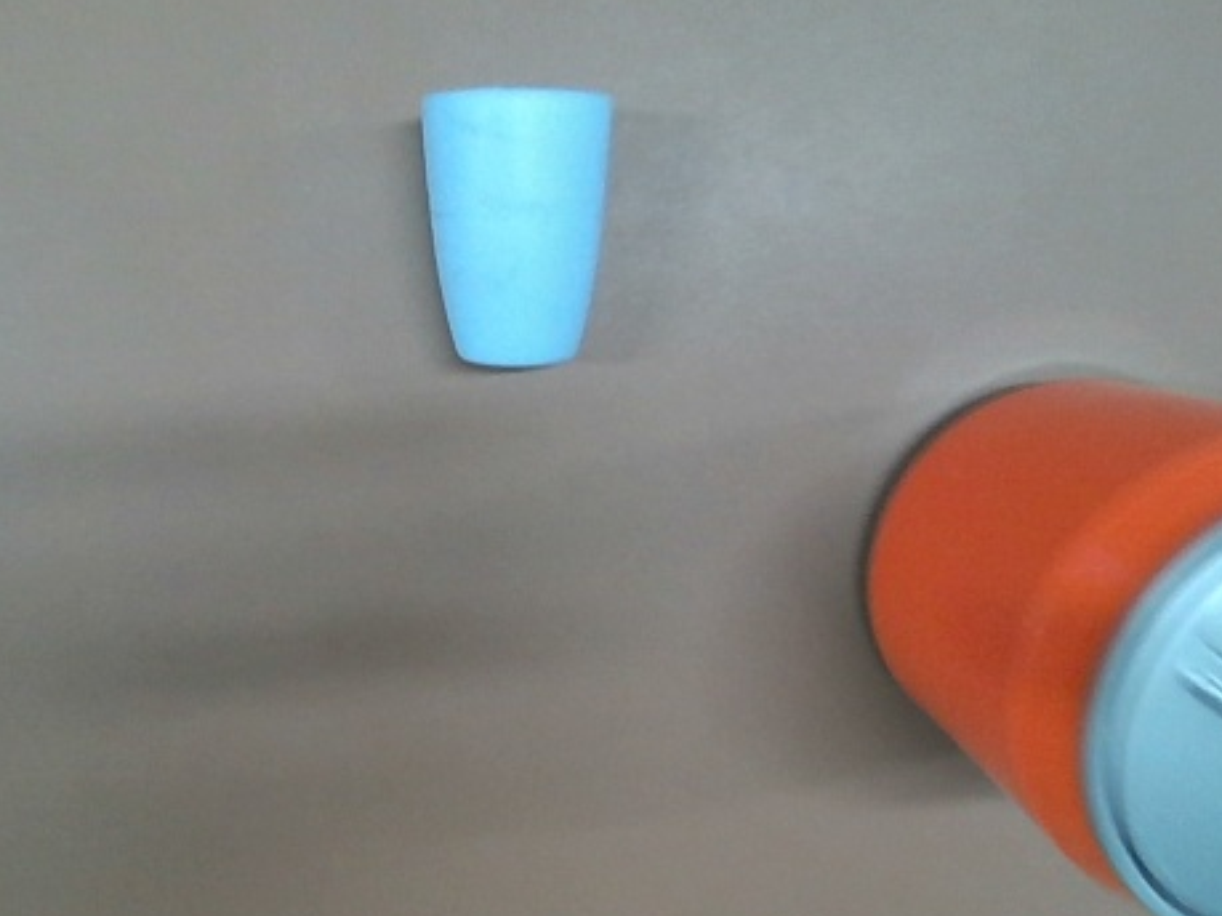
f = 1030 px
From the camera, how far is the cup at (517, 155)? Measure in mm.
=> 388 millimeters
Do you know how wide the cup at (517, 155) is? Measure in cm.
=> 6.9 centimeters
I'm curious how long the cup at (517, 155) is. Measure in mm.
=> 108 millimeters
